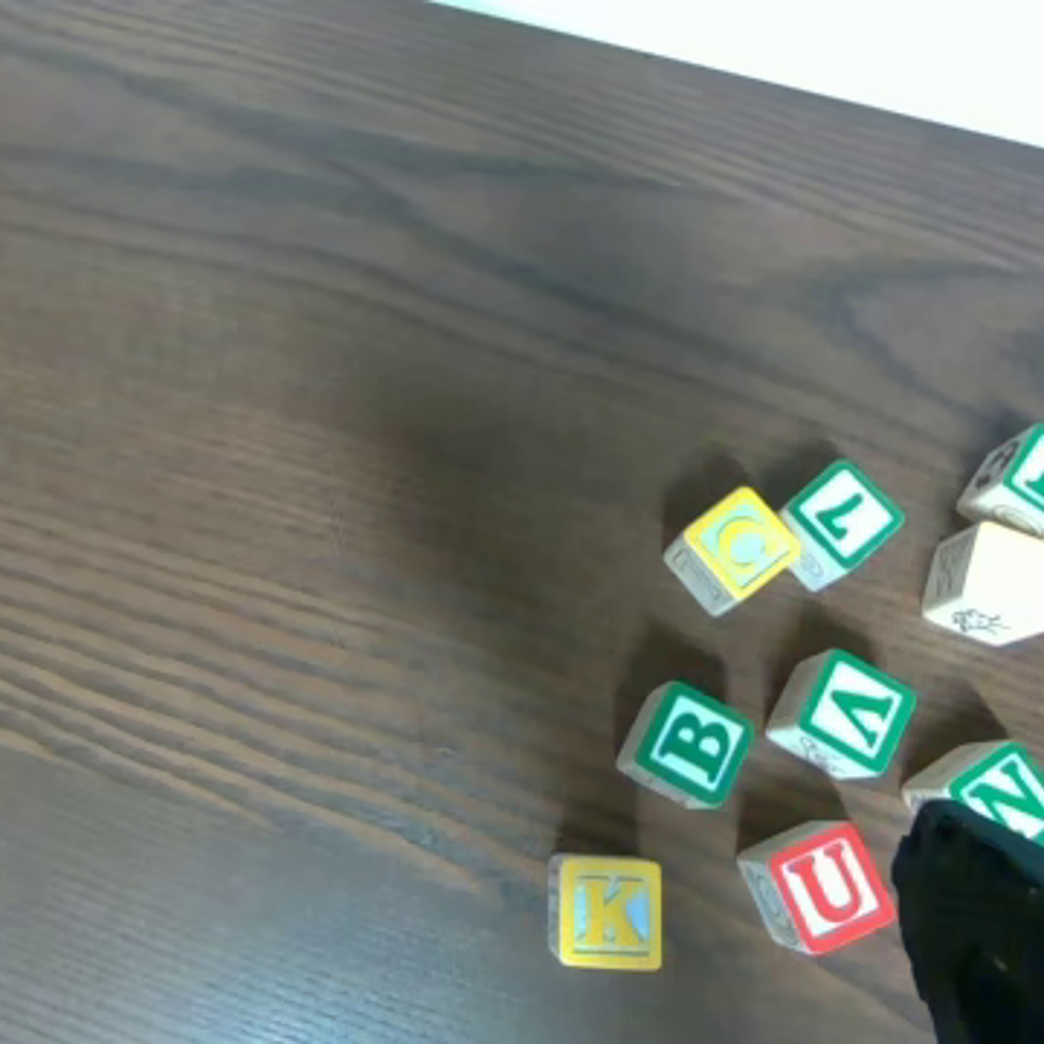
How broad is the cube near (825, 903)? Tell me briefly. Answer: Close to 3.8 centimetres.
